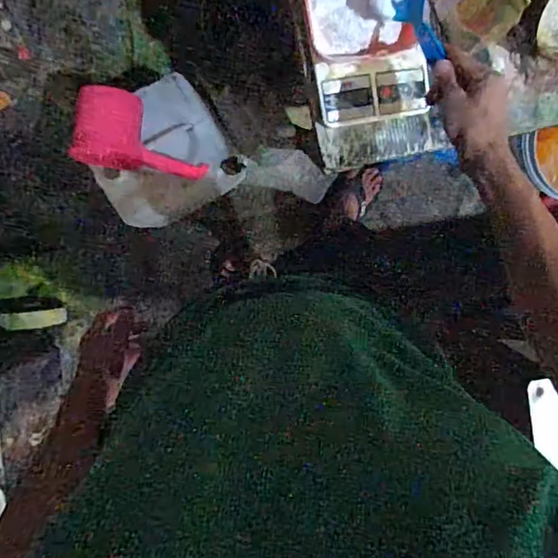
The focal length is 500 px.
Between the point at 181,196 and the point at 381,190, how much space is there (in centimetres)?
50.5

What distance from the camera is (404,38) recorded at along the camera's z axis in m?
0.630

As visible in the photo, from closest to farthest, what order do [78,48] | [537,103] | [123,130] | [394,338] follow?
[394,338] → [537,103] → [123,130] → [78,48]

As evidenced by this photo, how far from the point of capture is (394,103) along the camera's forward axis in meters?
0.672

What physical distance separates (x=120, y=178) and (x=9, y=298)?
507 millimetres

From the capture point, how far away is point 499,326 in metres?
0.452

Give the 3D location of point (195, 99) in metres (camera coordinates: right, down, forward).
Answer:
(-0.169, -0.378, 1.067)

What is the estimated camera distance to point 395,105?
672mm

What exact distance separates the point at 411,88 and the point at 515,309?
0.368 m

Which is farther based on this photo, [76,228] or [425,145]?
[76,228]

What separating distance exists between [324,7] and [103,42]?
0.964 m

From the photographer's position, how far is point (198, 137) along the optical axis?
1.056 m

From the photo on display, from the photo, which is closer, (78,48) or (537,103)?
(537,103)

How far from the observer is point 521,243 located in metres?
0.425

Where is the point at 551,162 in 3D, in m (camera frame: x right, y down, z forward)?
(0.658, -0.282, 1.131)

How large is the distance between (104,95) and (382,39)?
0.598m

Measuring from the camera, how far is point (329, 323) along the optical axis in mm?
662

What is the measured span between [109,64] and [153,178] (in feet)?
1.854

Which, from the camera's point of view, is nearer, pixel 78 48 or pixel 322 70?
pixel 322 70

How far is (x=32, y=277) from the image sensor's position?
4.564 feet

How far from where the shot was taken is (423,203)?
2.315ft

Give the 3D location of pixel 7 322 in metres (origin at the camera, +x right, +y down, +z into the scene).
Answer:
(-0.618, 0.096, 1.263)

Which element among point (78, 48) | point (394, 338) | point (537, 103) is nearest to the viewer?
point (394, 338)
